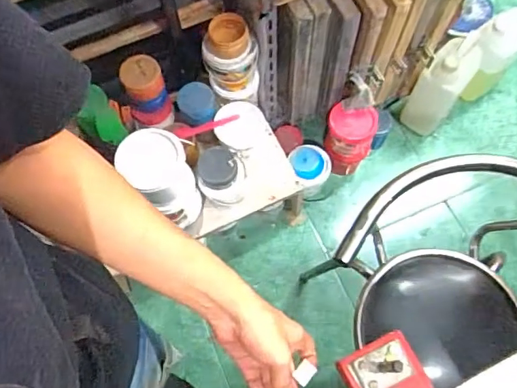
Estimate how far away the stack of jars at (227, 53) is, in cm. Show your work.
Edges: (228, 12), (231, 101)
True span ≈ 22.1 cm
Span in pixels = √((231 - 228)² + (101 - 12)²) = 89 px
Focal length ≈ 480 px
Depth = focal length · true span / span in pixels = 480 · 22.1 / 89 = 119.2 cm
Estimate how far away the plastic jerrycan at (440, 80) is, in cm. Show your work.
Edges: (476, 36), (412, 131)
True span ≈ 33.7 cm
Span in pixels = √((476 - 412)² + (131 - 36)²) = 115 px
Depth = focal length · true span / span in pixels = 480 · 33.7 / 115 = 140.7 cm
